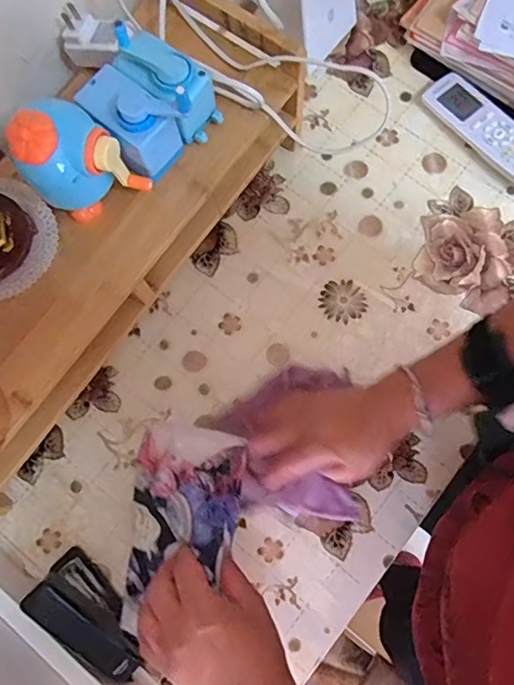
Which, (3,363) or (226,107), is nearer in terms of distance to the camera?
(3,363)

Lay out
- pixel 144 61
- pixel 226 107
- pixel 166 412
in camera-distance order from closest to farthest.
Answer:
pixel 144 61, pixel 226 107, pixel 166 412

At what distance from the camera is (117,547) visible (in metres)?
0.509

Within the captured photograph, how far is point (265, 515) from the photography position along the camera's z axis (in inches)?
20.29

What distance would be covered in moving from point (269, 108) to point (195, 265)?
0.601 feet

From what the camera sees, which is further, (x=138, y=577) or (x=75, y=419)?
(x=75, y=419)

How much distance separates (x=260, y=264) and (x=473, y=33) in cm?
33.7

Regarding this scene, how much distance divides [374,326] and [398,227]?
119mm

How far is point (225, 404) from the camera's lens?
1.769ft

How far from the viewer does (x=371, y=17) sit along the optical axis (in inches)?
25.00

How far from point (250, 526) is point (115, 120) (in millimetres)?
391

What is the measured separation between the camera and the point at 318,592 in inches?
19.67

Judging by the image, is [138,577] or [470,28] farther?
[470,28]

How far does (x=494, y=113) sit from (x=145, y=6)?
15.53 inches

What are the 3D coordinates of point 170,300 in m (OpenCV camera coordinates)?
(-0.096, -0.046, 0.569)

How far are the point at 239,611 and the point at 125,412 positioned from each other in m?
0.251

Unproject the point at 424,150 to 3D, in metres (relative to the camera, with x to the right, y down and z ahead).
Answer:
(0.195, -0.223, 0.598)

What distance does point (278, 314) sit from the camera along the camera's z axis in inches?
22.12

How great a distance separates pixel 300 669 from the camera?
481 mm

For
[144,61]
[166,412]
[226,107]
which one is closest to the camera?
[144,61]

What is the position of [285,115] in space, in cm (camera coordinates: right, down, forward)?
(3.0, -24.0, 54.4)

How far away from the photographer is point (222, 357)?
21.80 inches

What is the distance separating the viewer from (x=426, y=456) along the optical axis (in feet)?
1.711
